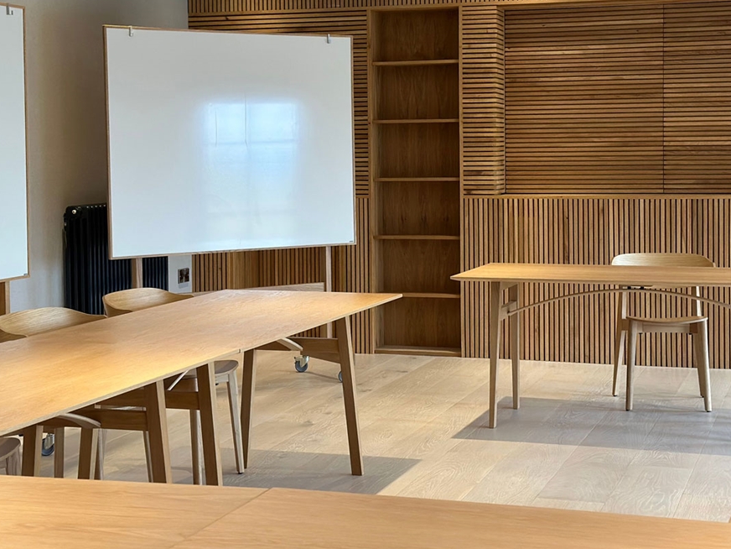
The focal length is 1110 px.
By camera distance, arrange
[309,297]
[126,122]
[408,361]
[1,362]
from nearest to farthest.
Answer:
[1,362] < [309,297] < [126,122] < [408,361]

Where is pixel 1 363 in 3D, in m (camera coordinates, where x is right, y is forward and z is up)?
(-1.12, 3.46, -0.27)

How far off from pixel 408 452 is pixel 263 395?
1.60 metres

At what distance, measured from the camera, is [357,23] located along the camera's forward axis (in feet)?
26.0

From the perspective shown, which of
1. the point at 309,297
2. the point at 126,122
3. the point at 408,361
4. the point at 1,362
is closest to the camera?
the point at 1,362

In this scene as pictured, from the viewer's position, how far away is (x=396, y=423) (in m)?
5.93

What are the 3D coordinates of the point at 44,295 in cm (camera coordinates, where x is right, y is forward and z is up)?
(-192, 670, -12)

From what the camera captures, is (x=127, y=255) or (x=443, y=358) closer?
(x=127, y=255)

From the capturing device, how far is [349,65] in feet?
24.6

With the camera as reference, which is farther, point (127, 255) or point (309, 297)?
point (127, 255)

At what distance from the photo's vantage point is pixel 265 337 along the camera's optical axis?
3.96 m

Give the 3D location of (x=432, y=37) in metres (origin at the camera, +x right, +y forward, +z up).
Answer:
(0.49, 8.05, 1.72)

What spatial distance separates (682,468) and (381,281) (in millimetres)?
3715

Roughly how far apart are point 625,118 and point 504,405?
2.53m

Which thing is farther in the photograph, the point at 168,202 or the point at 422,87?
the point at 422,87

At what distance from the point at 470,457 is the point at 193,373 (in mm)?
1349

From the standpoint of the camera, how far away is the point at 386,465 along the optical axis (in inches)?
201

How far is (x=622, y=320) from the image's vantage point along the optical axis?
20.8ft

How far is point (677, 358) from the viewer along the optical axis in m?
7.43

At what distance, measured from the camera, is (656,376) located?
7120mm

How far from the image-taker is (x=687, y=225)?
7.31 m

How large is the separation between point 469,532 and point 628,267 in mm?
4535

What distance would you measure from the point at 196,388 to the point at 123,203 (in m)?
2.24
